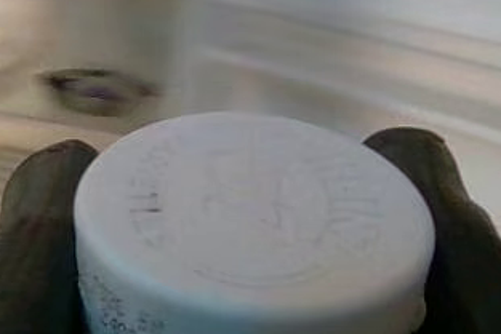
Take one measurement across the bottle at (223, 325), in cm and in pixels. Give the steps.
True size: about 3.1 cm
Edge pixels: (89, 324), (415, 327)
Size in pixels = sqrt((415 - 89)^2 + (327 - 324)^2) = 326 px
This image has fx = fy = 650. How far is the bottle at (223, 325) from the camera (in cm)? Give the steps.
Distance = focal length * true size / size in pixels = 650 * 3.1 / 326 = 6.2 cm
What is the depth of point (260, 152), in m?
0.07
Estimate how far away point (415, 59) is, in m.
0.41
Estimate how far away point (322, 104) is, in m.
0.46
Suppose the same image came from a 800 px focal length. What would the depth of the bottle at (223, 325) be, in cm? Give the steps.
Distance = focal length * true size / size in pixels = 800 * 3.1 / 326 = 7.6 cm
